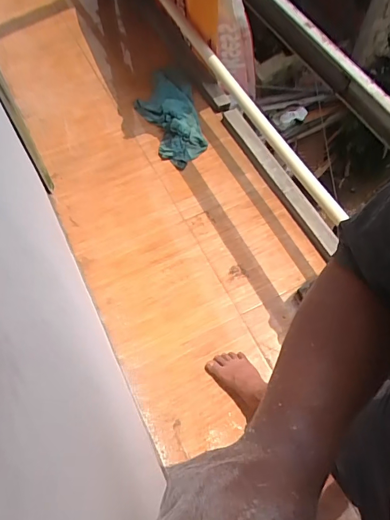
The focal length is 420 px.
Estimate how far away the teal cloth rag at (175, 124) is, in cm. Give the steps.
Edge pixels: (155, 73), (198, 156)
True size ≈ 36.5 cm
Apparent size = √((198 − 155)² + (156 − 73)²) = 93 px
Distance = focal length × true size ÷ apparent size = 420 × 36.5 ÷ 93 = 164.8 cm
